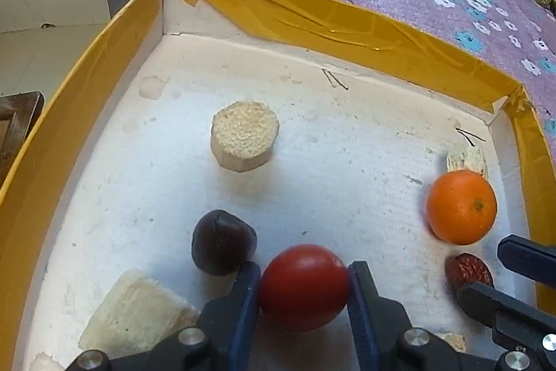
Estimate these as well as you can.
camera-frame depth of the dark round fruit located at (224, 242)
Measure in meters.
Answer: It's 0.111 m away.
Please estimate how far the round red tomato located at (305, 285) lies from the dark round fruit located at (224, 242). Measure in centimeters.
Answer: Estimated: 3.0 cm.
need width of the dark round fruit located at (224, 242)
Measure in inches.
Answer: It measures about 0.8 in.
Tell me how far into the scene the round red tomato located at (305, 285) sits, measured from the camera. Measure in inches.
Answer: 4.1 in.
